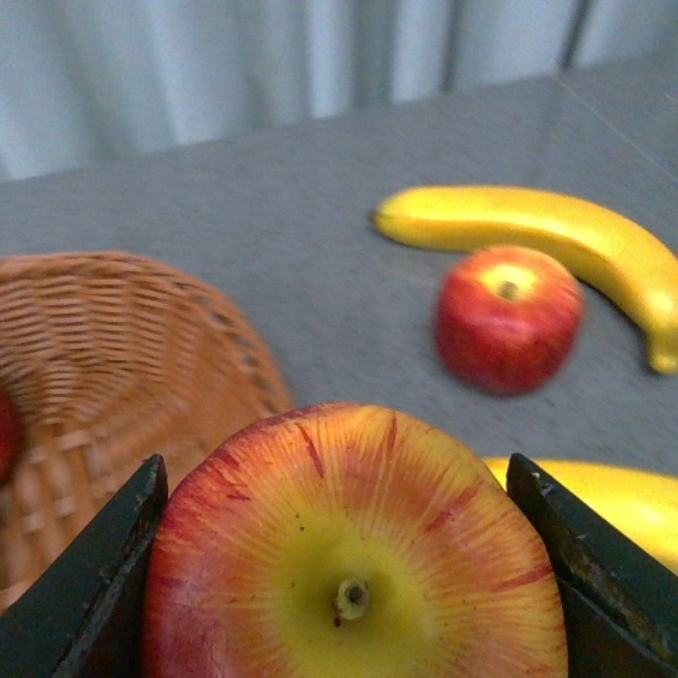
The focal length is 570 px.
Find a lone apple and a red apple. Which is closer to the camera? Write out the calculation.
Lone apple: at (509, 315), depth ≈ 25.6 cm
Red apple: at (353, 552), depth ≈ 7.6 cm
Depths: 7.6 < 25.6
Answer: red apple
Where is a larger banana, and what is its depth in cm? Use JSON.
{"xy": [643, 524], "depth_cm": 21.6}
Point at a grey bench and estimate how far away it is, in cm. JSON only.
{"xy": [290, 198], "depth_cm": 42.1}
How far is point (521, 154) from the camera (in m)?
0.434
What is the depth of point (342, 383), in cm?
31.0
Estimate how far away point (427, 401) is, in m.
0.299
